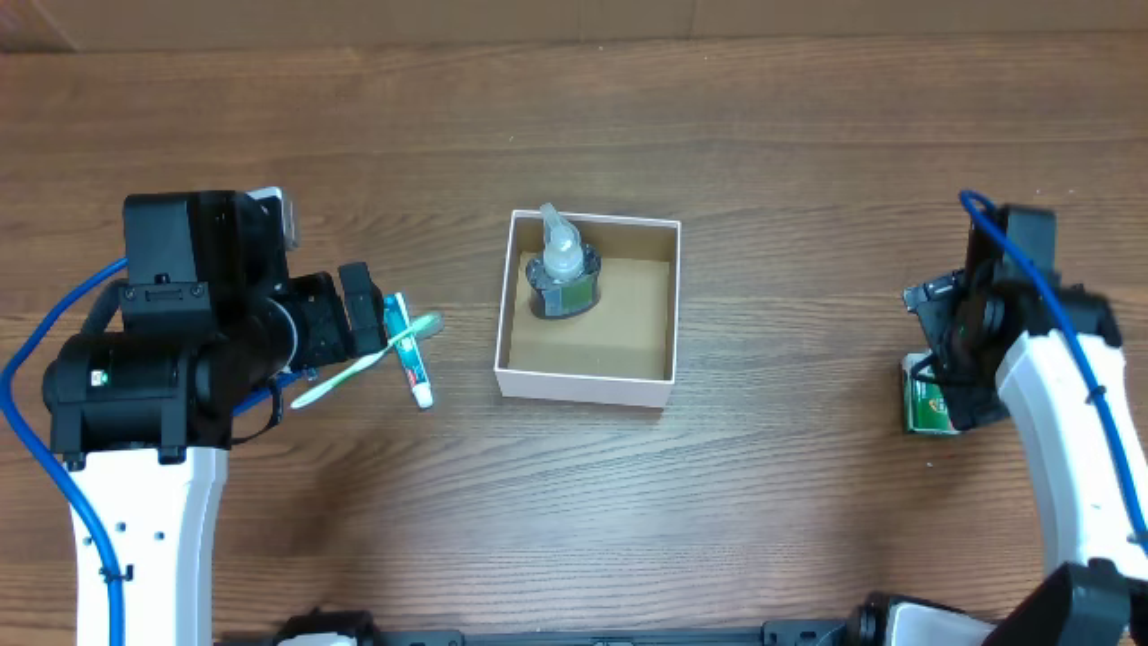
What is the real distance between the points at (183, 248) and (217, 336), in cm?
5.4
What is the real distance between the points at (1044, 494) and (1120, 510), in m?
0.051
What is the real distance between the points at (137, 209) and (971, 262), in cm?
59.4
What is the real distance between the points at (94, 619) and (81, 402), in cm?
10.2
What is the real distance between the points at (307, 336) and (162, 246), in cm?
14.1
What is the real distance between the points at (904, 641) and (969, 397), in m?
0.221
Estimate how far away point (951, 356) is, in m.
0.694
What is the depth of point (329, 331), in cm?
57.5
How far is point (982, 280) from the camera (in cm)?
63.8
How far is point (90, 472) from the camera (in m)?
0.391
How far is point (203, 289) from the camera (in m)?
0.452
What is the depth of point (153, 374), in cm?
40.0
